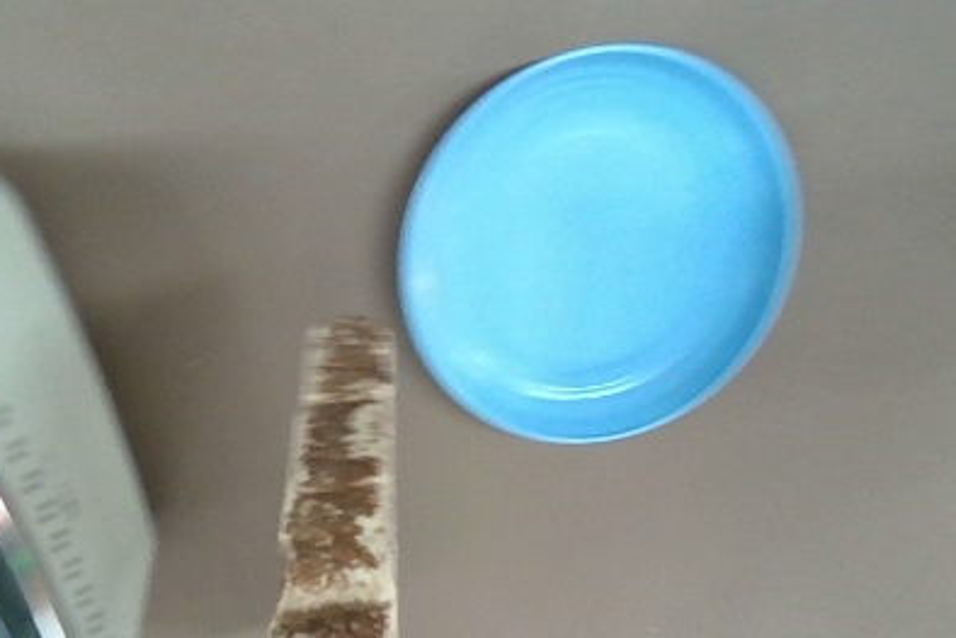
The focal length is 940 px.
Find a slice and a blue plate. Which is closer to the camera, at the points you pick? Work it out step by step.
Slice: pixel (336, 566), depth ~ 14.2 cm
Blue plate: pixel (600, 238), depth ~ 47.6 cm
Compare the depths: 14.2 < 47.6
Closer to the camera: slice
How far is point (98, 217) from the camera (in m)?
0.443
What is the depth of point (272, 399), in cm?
49.7
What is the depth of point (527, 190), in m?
0.459
